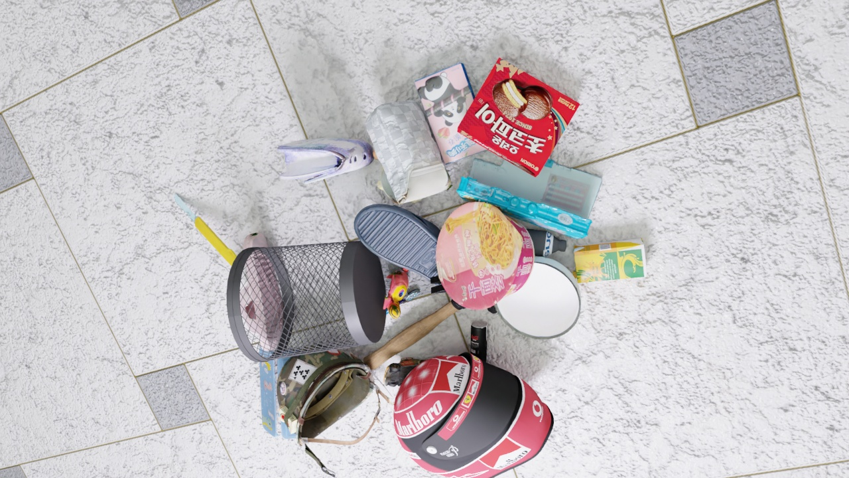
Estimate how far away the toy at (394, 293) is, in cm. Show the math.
Opposite edges: (402, 268), (395, 318)
Actual size ≈ 9.6 cm
Size in pixels = √((402 − 395)² + (318 − 268)²) = 50 px
Focal length ≈ 610 px
Distance = focal length × actual size ÷ size in pixels = 610 × 9.6 ÷ 50 = 117.1 cm
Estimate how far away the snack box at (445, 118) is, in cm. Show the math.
Opposite edges: (437, 71), (467, 156)
Actual size ≈ 15.6 cm
Size in pixels = √((467 − 437)² + (156 − 71)²) = 90 px
Distance = focal length × actual size ÷ size in pixels = 610 × 15.6 ÷ 90 = 105.7 cm
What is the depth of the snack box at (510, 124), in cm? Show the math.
Opposite edges: (477, 93), (558, 140)
Actual size ≈ 15.5 cm
Size in pixels = √((558 − 477)² + (140 − 93)²) = 94 px
Distance = focal length × actual size ÷ size in pixels = 610 × 15.5 ÷ 94 = 100.6 cm
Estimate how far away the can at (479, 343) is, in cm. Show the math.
Opposite edges: (479, 320), (478, 357)
Actual size ≈ 7.2 cm
Size in pixels = √((479 − 478)² + (357 − 320)²) = 37 px
Distance = focal length × actual size ÷ size in pixels = 610 × 7.2 ÷ 37 = 118.7 cm
